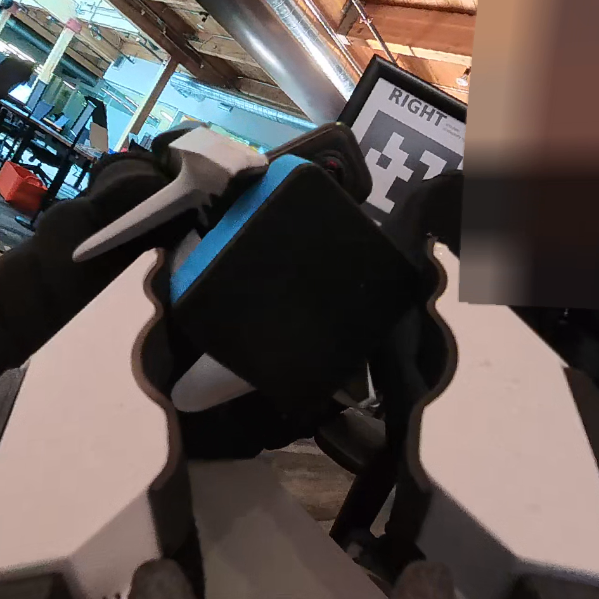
Which has the lower depth value, the spot at (84, 410) or the spot at (305, 225)?
Answer:
The nearer one is the spot at (84, 410).
I need to know if the spot at (57, 228) is closer than 8 cm to the camera. Yes or no?
Answer:
no
How far off is the spot at (72, 337) from the spot at (84, 410)?
Answer:
approx 2.1 cm
